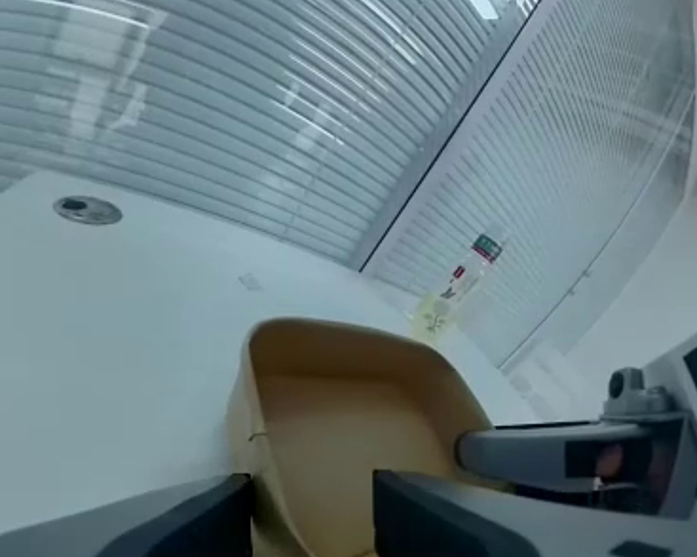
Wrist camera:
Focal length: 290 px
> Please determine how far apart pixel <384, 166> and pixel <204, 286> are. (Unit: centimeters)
38.6 cm
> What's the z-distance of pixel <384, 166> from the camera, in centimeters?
49.7 cm
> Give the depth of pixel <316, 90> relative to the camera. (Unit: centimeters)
37.8 cm
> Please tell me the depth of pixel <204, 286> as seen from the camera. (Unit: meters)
0.219 m
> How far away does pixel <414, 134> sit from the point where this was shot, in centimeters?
48.9 cm
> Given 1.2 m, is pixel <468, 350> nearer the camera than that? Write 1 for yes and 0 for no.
1
